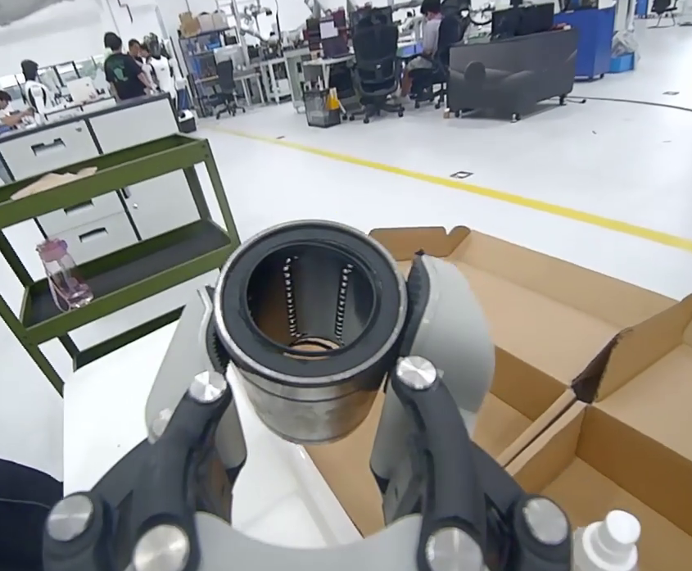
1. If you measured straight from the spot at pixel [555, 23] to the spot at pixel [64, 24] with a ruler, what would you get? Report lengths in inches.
Approx. 225.4 inches.
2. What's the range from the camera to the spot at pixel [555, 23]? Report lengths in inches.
Approx. 126.1 inches.
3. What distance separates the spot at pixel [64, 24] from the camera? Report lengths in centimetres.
Approx. 467.9 centimetres.
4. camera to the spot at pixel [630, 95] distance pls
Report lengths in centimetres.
Approx. 321.4 centimetres.
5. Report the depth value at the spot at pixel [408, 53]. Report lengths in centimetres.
Approx. 422.7 centimetres.
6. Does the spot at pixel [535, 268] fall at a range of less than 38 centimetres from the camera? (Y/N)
N.
